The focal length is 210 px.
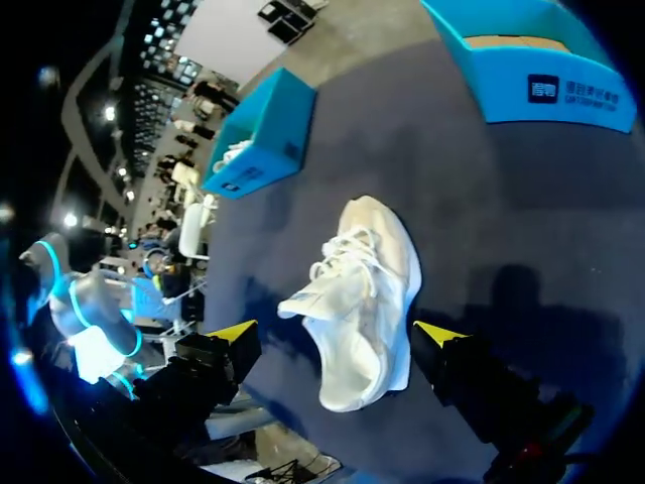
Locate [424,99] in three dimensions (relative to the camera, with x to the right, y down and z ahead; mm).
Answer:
(164, -275, 298)

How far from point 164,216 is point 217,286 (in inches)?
206.35

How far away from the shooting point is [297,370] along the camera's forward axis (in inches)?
15.15

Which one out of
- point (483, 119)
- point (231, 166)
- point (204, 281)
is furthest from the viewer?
point (204, 281)

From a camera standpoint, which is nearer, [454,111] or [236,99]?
[454,111]

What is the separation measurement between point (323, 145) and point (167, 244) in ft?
10.629

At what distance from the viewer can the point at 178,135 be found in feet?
14.248

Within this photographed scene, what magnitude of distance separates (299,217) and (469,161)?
1.130ft

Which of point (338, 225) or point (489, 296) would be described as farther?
point (338, 225)

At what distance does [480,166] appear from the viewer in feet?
0.767

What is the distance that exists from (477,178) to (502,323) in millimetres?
194

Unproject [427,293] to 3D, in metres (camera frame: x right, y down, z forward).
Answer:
(0.122, 0.062, 0.261)

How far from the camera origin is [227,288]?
2.118 ft

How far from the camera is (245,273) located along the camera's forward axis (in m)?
0.571

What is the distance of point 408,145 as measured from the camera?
0.311 metres

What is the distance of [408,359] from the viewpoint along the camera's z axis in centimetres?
25.0

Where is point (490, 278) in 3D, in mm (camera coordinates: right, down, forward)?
(191, 38, 211)

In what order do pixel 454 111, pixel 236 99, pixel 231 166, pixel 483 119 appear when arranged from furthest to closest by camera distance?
pixel 236 99
pixel 231 166
pixel 454 111
pixel 483 119

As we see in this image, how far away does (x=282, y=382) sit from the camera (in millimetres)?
408

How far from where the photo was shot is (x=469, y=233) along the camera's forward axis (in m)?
0.238

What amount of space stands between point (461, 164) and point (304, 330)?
396mm

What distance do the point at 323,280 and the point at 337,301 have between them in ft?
0.134

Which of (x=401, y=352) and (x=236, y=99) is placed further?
(x=236, y=99)
